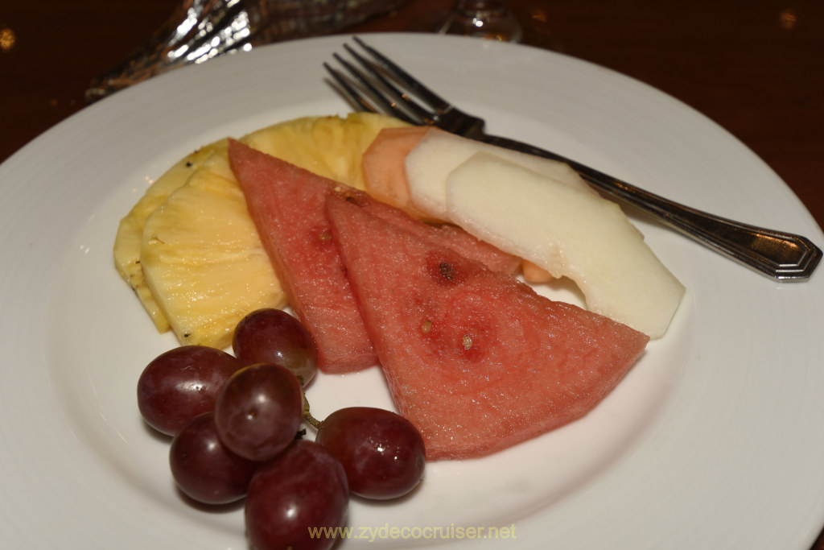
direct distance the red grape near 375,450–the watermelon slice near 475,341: 1.8 inches.
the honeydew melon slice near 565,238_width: 1.0 inches.
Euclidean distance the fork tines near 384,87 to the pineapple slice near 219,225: 3.6 inches.
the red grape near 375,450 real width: 1.0 inches.
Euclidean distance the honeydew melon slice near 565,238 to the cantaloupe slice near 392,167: 2.3 inches.
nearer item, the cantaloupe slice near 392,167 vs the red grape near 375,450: The red grape.
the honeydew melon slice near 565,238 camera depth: 9.9 inches.
